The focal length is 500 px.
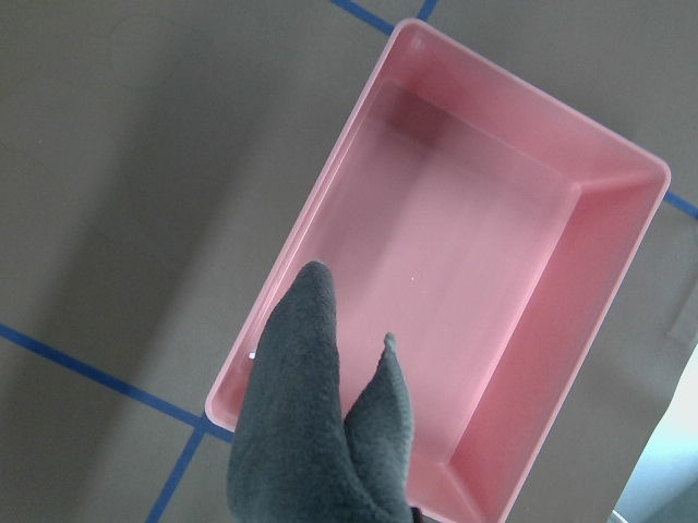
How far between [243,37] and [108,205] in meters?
0.191

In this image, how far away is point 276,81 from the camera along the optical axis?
1.491 ft

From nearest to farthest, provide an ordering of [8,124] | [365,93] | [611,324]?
1. [365,93]
2. [8,124]
3. [611,324]

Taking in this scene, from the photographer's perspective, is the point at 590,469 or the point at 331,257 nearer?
the point at 331,257

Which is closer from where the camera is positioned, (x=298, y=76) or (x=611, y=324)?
(x=298, y=76)

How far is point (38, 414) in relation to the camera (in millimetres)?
439

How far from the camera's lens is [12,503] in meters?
0.438

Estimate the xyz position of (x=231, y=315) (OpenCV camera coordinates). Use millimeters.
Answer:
(-107, 50, 456)

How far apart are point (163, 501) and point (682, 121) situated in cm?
61.6

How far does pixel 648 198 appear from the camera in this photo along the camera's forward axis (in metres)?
0.403

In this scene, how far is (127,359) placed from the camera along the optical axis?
44.7cm

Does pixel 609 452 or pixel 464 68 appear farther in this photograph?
pixel 609 452

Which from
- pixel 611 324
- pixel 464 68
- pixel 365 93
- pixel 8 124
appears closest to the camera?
pixel 365 93

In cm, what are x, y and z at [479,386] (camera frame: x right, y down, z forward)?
(12.4, 12.2, 48.5)

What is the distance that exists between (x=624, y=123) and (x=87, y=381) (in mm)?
558

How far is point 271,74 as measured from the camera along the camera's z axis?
0.454 meters

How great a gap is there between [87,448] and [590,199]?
0.510 metres

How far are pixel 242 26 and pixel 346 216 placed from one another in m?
0.192

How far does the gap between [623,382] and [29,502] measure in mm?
565

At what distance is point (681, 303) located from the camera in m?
0.508

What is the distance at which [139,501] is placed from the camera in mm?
451

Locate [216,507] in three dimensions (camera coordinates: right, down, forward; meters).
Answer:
(-0.122, 0.226, 0.459)

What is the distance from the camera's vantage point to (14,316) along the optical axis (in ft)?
1.426
